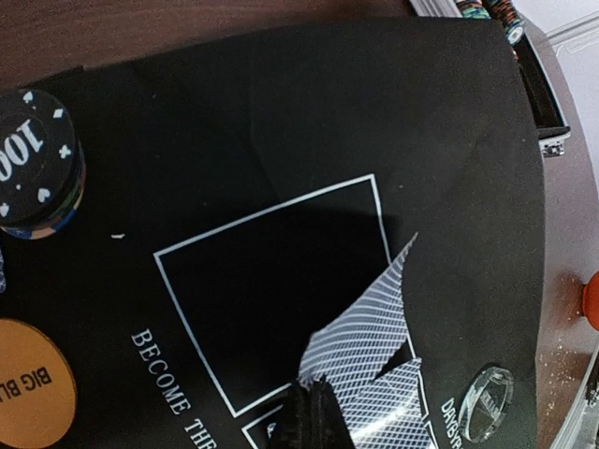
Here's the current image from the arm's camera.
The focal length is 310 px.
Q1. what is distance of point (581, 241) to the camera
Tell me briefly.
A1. Measured from the camera, point (581, 241) is 37.7 cm away.

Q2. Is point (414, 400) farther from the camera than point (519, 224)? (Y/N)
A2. N.

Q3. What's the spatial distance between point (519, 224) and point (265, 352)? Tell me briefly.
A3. Going straight from point (519, 224) to point (265, 352) covers 16.4 cm.

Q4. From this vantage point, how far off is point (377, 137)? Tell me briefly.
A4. The range from the camera to point (377, 137) is 13.2 cm.

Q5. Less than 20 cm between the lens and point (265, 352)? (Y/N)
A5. Y.

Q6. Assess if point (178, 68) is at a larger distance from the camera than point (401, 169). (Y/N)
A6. N.

